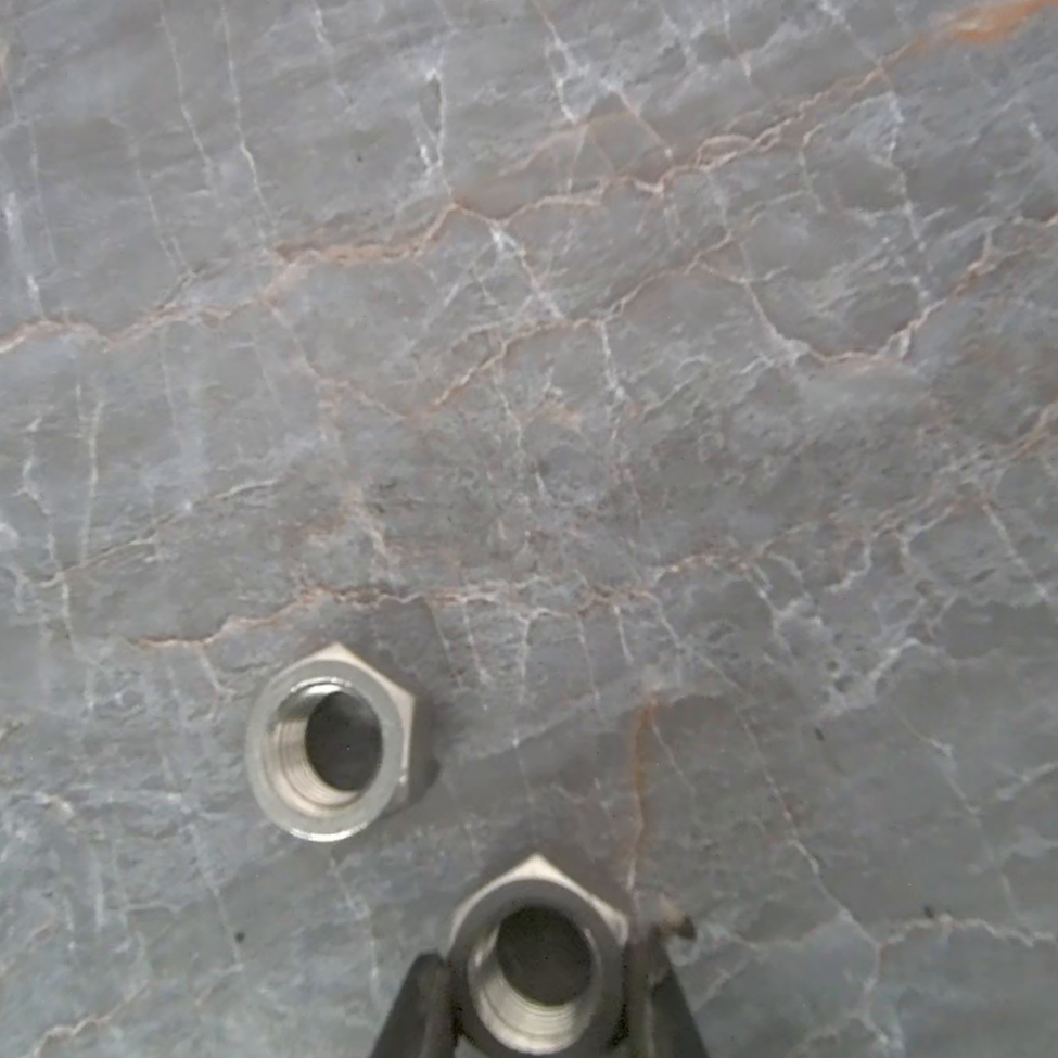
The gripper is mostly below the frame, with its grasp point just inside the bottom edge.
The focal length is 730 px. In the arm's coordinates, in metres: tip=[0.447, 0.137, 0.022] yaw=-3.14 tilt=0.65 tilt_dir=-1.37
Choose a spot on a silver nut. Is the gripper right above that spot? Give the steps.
Silver nut: at (538, 890)
Where the gripper would land: (533, 994)
Error right in the picture ≈ 0.000 m
Error up in the picture ≈ 0.013 m
Picture right, in the arm's axes = (cos(yaw), sin(yaw)) = (cos(-3.14), sin(-3.14)) = (-1.000, -0.002)
Picture up, in the arm's axes = (-sin(yaw), cos(yaw)) = (0.002, -1.000)
Move = error right × picture right + error up × picture up = 0.000 × (-1.000, -0.002) + 0.013 × (0.002, -1.000) = (0.000, -0.013) m
Target = tip + move = (0.447, 0.137) + (0.000, -0.013) = (0.447, 0.124) m
Length of the move = √(0.000² + (-0.013)²) = 0.013 m
Lined up (within 0.02 m)? 0.013 < 0.02, so yes
